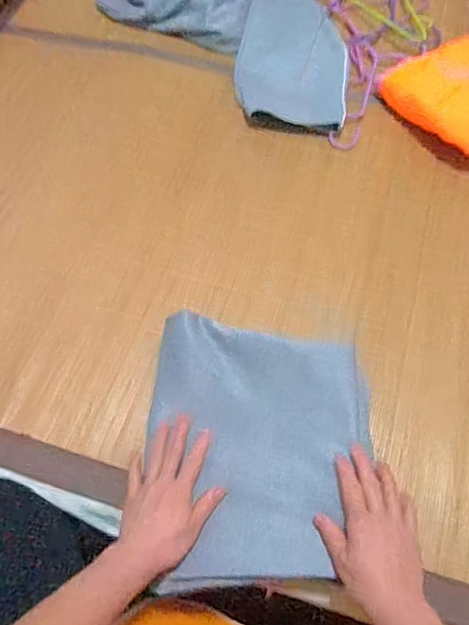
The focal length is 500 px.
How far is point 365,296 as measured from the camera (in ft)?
2.26

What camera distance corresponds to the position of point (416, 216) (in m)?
0.74

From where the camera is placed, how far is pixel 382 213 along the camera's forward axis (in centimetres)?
74.1

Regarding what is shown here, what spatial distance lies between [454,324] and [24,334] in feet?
1.86

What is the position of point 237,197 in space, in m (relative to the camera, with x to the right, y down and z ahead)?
(0.004, -0.172, 0.745)

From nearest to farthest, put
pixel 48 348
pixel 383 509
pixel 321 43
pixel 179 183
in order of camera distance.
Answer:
pixel 383 509 < pixel 48 348 < pixel 179 183 < pixel 321 43

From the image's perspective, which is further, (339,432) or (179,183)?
(179,183)

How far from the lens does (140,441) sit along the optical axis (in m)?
0.61

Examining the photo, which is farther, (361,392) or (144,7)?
(144,7)

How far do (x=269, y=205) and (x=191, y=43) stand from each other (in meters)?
0.39

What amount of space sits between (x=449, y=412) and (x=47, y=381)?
501 mm

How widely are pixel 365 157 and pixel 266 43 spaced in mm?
282

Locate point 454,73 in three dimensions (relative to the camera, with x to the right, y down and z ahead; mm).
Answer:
(360, -391, 806)

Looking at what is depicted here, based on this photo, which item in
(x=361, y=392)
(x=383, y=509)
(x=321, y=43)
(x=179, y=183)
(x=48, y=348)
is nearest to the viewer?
(x=383, y=509)

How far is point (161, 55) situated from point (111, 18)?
0.16 metres

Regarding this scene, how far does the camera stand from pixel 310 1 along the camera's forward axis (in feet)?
2.95

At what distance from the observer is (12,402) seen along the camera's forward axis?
62.8 centimetres

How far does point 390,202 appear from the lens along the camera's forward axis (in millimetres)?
752

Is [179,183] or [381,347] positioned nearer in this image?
[381,347]

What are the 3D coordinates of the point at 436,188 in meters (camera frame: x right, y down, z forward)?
(0.312, -0.192, 0.768)

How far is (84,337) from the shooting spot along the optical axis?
0.66 m

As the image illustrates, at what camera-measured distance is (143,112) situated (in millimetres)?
845

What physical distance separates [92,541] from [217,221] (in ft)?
1.45
